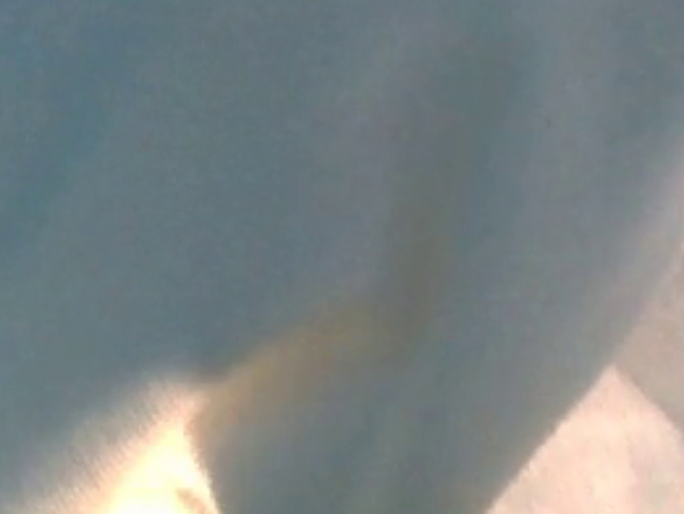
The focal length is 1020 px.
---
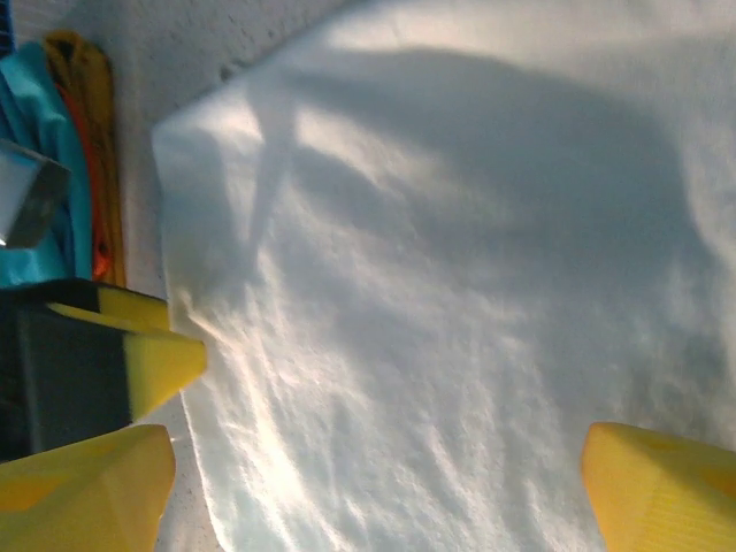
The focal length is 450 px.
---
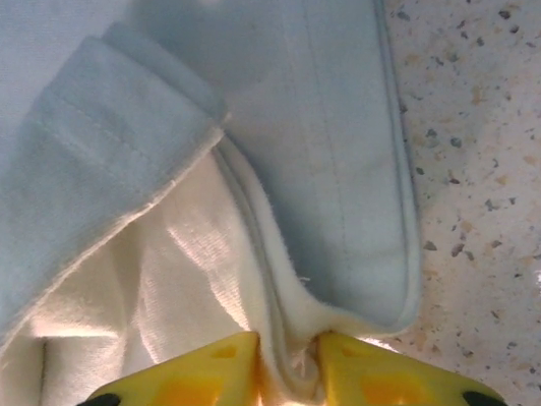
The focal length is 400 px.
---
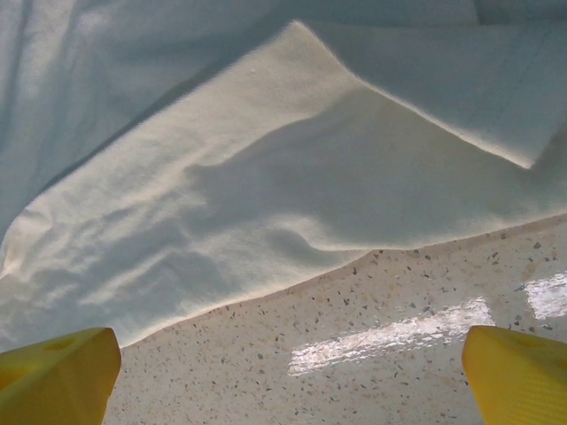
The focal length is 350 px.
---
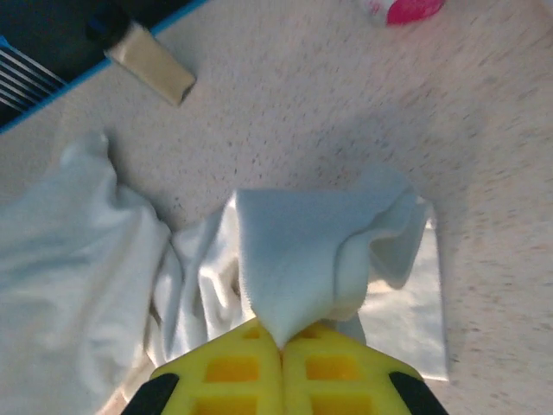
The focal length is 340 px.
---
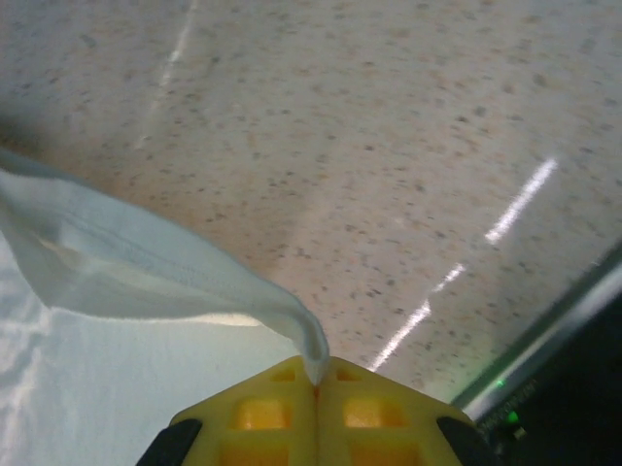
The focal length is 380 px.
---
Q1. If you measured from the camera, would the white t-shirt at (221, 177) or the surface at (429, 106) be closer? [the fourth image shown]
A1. surface at (429, 106)

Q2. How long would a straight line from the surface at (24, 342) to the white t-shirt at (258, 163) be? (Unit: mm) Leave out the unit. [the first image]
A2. 36

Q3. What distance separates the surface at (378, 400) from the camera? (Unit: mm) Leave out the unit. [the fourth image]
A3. 173

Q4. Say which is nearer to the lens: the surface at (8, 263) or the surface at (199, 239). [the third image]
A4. surface at (8, 263)

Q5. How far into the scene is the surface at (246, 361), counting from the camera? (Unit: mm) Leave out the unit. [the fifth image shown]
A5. 71

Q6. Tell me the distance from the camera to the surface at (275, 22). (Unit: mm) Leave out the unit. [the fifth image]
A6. 356

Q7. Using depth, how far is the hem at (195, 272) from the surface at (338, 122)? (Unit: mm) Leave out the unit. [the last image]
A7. 100

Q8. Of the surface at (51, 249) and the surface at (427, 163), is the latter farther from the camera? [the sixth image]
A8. no

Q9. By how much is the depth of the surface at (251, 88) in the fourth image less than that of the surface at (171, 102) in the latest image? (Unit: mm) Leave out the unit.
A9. 30

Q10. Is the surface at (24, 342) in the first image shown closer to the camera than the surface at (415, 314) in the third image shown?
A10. no

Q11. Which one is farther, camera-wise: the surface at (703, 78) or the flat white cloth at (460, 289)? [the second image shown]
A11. flat white cloth at (460, 289)

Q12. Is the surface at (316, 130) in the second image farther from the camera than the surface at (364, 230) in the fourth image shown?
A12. yes

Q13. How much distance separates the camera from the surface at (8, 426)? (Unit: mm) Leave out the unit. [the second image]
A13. 159

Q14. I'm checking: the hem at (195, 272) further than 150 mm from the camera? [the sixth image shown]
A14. yes

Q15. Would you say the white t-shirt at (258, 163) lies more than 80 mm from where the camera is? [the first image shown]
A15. yes

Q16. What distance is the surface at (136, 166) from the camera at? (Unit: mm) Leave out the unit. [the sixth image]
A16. 195

